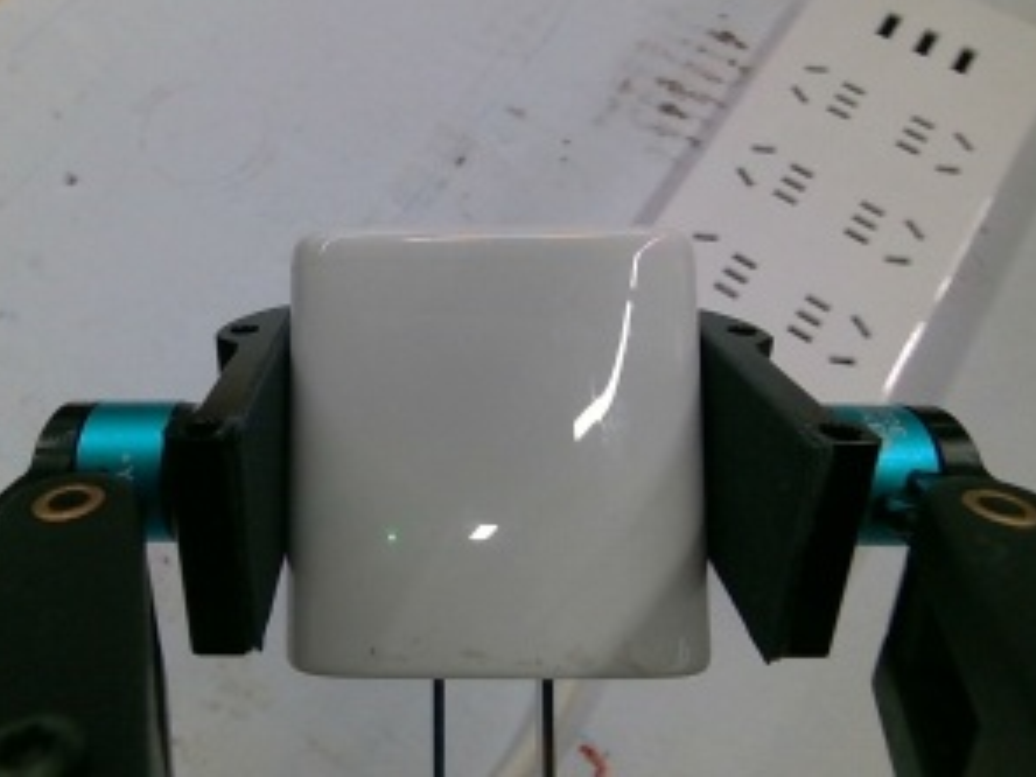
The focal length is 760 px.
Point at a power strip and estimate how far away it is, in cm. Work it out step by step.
Pixel: (831, 201)
Endpoints: (732, 113), (976, 237)
Span in pixels = sqrt((976 - 732)^2 + (237 - 113)^2) = 274 px
True span ≈ 8.7 cm
Depth = focal length * true span / span in pixels = 760 * 8.7 / 274 = 24.1 cm
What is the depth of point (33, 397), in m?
0.260
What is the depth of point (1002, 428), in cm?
24.8
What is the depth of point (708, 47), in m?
0.308
